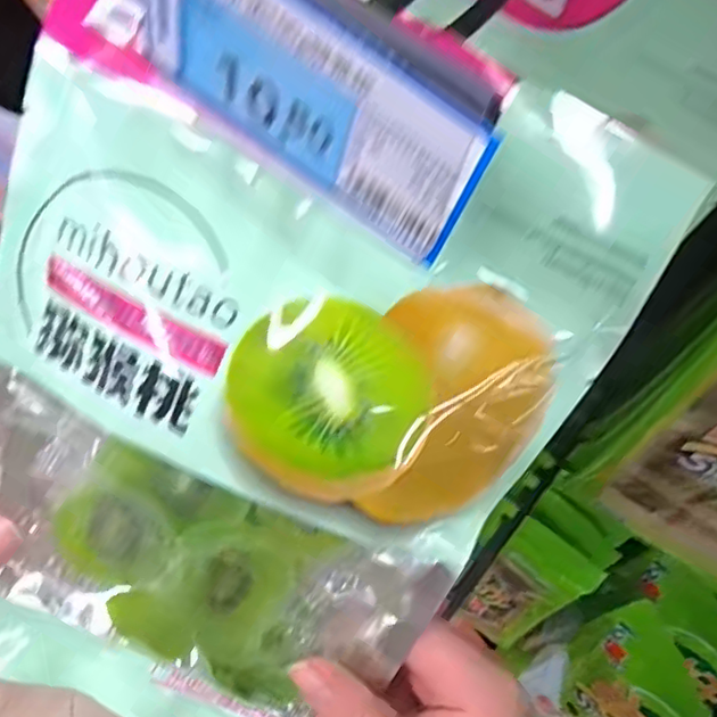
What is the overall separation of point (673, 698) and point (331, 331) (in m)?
0.38

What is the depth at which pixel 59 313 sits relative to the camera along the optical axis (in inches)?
8.63

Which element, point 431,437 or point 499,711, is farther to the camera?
point 499,711

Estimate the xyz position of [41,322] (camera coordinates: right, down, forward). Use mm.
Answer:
(-102, -10, 221)

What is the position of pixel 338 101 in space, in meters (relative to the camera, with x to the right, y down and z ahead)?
(-0.005, -0.051, 0.160)

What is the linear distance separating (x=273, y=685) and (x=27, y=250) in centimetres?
17.3

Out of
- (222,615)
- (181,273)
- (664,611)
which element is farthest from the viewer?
(664,611)

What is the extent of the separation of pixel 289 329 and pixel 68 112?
82 mm

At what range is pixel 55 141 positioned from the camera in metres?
0.21

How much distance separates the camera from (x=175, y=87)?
0.595ft

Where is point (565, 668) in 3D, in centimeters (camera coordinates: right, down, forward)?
(16.4, 24.9, 53.0)

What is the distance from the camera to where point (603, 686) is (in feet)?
1.55

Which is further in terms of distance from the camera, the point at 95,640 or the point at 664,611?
the point at 664,611

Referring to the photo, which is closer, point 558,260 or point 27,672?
point 558,260

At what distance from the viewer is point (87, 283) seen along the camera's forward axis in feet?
0.70

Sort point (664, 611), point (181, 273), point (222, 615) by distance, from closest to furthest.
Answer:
point (181, 273) → point (222, 615) → point (664, 611)

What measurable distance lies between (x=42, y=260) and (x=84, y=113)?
0.149 ft

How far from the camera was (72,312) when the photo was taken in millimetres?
217

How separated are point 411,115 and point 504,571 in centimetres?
45.5

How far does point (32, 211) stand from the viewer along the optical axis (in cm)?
21.3

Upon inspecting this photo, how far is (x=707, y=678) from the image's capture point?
466mm

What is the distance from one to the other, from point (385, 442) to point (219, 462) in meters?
0.05

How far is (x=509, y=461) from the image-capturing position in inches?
8.91
